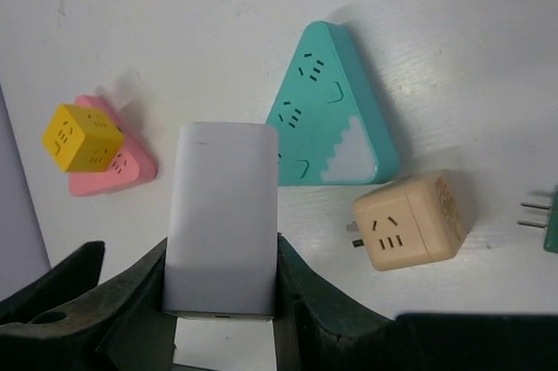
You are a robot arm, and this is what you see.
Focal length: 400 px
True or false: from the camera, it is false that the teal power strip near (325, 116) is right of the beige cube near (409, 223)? true
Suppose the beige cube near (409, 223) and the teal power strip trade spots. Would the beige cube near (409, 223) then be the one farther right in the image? no
